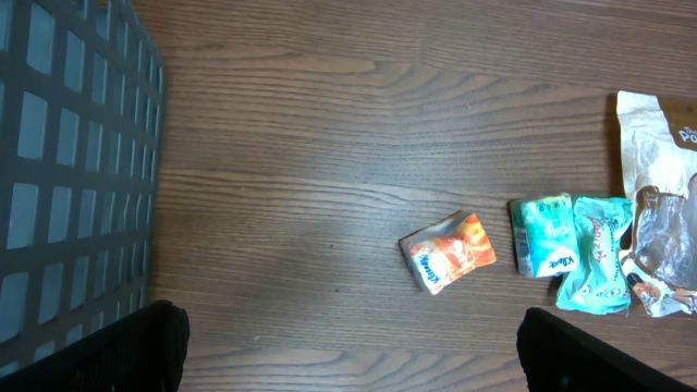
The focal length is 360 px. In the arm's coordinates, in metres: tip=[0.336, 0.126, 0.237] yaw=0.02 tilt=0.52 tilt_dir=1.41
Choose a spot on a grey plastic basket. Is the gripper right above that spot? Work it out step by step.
Grey plastic basket: pixel (81, 59)
Going straight down, the gripper lands at: (322, 246)
Error right in the picture ≈ -0.126 m
Error up in the picture ≈ 0.106 m
Picture right, in the arm's axes = (cos(yaw), sin(yaw)) = (cos(0.02), sin(0.02)) = (1.000, 0.020)
Picture up, in the arm's axes = (-sin(yaw), cos(yaw)) = (-0.020, 1.000)
Move = error right × picture right + error up × picture up = -0.126 × (1.000, 0.020) + 0.106 × (-0.020, 1.000) = (-0.128, 0.103) m
Goal = tip + move = (0.336, 0.126) + (-0.128, 0.103) = (0.208, 0.229) m
Distance to move = √((-0.128)² + 0.103²) = 0.164 m
Lined up (within 0.02 m)? 0.164 ≥ 0.02, so no
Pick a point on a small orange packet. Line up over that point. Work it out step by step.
Small orange packet: pixel (449, 248)
Going straight down, the gripper lands at: (322, 246)
Error right in the picture ≈ 0.112 m
Error up in the picture ≈ 0.001 m
Picture right, in the arm's axes = (cos(yaw), sin(yaw)) = (cos(0.02), sin(0.02)) = (1.000, 0.020)
Picture up, in the arm's axes = (-sin(yaw), cos(yaw)) = (-0.020, 1.000)
Move = error right × picture right + error up × picture up = 0.112 × (1.000, 0.020) + 0.001 × (-0.020, 1.000) = (0.112, 0.003) m
Goal = tip + move = (0.336, 0.126) + (0.112, 0.003) = (0.448, 0.129) m
Distance to move = √(0.112² + 0.003²) = 0.112 m
Lined up already (within 0.02 m)? 0.112 ≥ 0.02, so no
